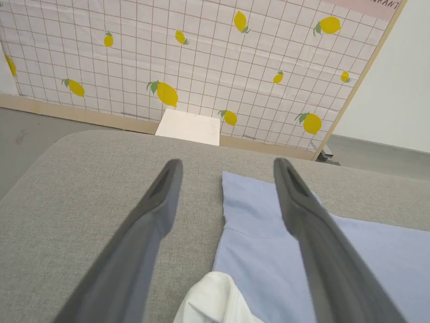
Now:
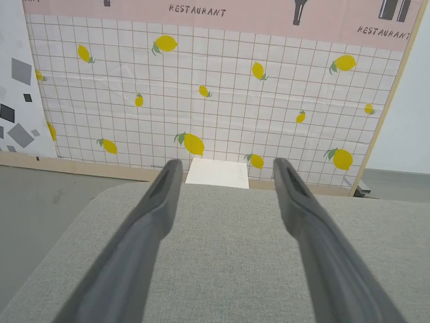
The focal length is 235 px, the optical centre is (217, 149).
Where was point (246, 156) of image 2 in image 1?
[220, 112]
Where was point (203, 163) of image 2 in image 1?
[176, 115]
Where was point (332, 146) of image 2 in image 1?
[304, 110]
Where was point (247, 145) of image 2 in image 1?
[222, 101]
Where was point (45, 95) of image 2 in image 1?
[1, 23]
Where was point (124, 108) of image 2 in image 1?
[92, 47]
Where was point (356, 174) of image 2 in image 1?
[323, 139]
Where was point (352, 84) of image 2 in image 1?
[333, 49]
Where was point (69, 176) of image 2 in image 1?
[33, 116]
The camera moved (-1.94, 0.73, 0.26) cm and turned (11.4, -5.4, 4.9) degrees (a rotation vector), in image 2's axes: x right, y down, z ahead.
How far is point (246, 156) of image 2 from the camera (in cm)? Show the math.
In image 1: (220, 112)
Lens distortion: small
Without the rotation = (220, 112) rotated by (-11.4, 5.4, -4.9) degrees = (241, 158)
Parallax in x = 241 - 246 = -5 px, too small to triangulate
Depth by eye ~ 89.5 cm
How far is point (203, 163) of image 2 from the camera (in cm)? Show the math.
In image 1: (176, 115)
Lens distortion: small
Without the rotation = (176, 115) rotated by (-11.4, 5.4, -4.9) degrees = (198, 165)
Parallax in x = 198 - 203 = -5 px, too small to triangulate
Depth by eye ~ 88.6 cm
